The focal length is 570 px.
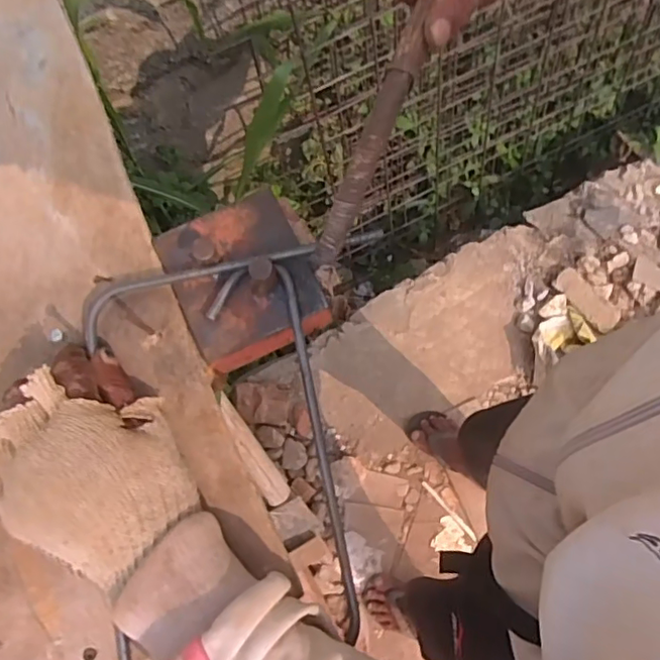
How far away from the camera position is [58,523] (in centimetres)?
29.6

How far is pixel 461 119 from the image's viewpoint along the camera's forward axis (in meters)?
1.65

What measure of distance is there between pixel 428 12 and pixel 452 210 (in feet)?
4.83

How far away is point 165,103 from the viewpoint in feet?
4.40

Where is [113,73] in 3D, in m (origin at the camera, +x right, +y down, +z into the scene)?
(-0.443, -0.526, 1.166)

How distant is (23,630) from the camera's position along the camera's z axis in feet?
1.10

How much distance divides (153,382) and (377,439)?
100.6 centimetres

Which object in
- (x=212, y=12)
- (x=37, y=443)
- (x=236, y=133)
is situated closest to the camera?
(x=37, y=443)

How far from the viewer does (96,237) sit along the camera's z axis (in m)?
0.39

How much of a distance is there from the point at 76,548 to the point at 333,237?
0.721ft

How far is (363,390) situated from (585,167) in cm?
119.3

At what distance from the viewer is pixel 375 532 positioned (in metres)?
1.29

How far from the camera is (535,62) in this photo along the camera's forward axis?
5.149 ft

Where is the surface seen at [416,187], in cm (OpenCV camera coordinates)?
(26.5, -43.9, 175.2)

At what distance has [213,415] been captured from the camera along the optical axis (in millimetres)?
364

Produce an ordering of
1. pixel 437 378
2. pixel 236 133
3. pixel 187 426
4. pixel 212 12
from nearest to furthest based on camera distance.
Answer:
1. pixel 187 426
2. pixel 212 12
3. pixel 437 378
4. pixel 236 133

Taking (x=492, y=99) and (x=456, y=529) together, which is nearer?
(x=456, y=529)

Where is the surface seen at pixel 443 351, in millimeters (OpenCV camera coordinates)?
(279, 53, 1397)

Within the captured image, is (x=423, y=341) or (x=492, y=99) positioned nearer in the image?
(x=423, y=341)

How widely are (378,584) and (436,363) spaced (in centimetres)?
52.1

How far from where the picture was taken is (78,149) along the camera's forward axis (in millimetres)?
401

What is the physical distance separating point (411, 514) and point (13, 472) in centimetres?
112.0

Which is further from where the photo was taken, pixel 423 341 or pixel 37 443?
pixel 423 341
